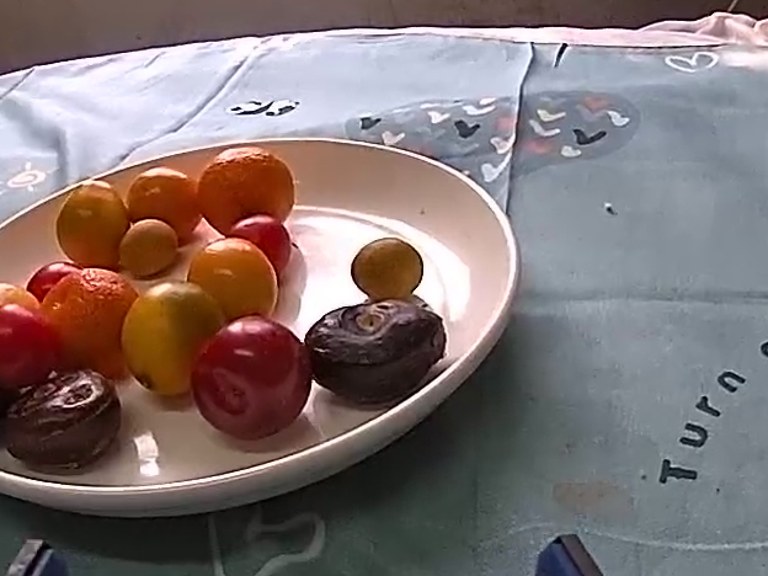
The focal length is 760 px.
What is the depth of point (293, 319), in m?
0.308
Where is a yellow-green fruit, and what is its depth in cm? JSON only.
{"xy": [389, 268], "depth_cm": 29.6}
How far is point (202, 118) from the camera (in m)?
0.525
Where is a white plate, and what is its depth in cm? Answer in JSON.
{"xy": [164, 441], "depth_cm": 25.8}
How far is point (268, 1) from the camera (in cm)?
105.2
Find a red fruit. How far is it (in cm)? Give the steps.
Location: (252, 374)
Edges: (203, 416), (300, 343)
Size in the image = sqrt((300 - 203)^2 + (416 - 343)^2) = 121 px
True size: about 3.9 cm
Distance from the camera = focal length * true size / size in the image = 760 * 3.9 / 121 = 24.5 cm
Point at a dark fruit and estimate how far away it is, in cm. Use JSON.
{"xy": [60, 424], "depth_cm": 23.8}
